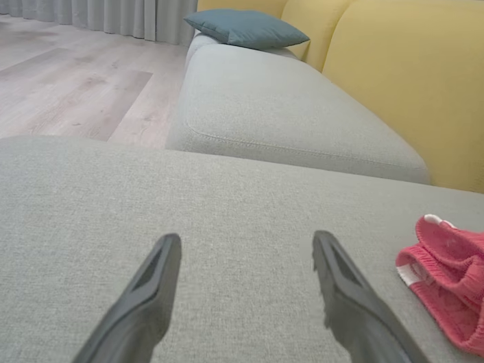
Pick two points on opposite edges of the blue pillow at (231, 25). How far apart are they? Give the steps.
Physical size ~ 65.0 cm
Endpoints: (184, 18), (309, 38)
Apparent size = sqrt((309 - 184)**2 + (38 - 18)**2) = 127 px
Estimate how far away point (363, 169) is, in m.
0.679
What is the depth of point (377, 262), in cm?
29.8
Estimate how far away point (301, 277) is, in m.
0.268
